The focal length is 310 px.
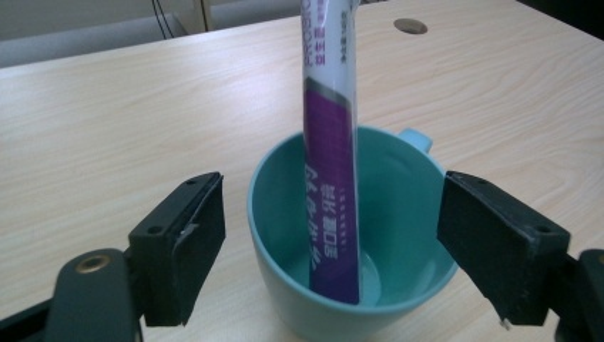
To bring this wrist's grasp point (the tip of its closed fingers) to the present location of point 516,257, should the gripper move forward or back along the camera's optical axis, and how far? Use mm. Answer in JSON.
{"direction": "back", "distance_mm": 46}

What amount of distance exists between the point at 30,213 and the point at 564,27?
697 mm

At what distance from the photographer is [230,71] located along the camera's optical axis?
0.341m

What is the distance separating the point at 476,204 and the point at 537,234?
0.017 metres

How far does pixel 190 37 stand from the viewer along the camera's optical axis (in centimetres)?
38.1

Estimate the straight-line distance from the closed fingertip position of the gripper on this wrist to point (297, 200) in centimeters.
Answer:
5.7

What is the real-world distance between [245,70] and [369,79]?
0.460ft

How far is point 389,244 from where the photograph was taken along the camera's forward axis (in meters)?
0.178

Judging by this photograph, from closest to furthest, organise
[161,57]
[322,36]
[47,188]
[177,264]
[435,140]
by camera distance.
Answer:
[177,264] < [322,36] < [47,188] < [435,140] < [161,57]

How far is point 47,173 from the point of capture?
24.0 centimetres

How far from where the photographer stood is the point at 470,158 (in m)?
0.282

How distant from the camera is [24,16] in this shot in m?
1.018

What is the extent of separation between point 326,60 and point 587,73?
1.529 ft

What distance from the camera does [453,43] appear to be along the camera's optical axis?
419 millimetres

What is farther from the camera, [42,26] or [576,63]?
[42,26]

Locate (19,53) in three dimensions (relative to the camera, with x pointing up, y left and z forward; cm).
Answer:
(39.7, 95.2, 103.4)

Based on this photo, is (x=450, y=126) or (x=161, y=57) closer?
(x=450, y=126)

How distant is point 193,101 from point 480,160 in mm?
279

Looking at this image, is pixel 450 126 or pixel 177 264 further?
pixel 450 126

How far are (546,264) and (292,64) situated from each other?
13.11 inches

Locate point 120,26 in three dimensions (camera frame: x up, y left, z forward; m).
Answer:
(0.557, 0.698, 1.177)

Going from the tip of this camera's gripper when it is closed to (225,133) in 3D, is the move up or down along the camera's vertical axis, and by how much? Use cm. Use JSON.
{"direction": "up", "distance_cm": 4.2}

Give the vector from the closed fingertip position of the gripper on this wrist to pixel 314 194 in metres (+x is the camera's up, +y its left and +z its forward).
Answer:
(-0.002, 0.005, 0.013)

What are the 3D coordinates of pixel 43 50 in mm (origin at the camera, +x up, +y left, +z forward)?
(417, 893, 1059)

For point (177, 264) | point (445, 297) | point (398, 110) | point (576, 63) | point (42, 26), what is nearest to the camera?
point (177, 264)

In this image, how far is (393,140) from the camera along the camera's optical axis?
14.7 cm

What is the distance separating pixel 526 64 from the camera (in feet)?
1.306
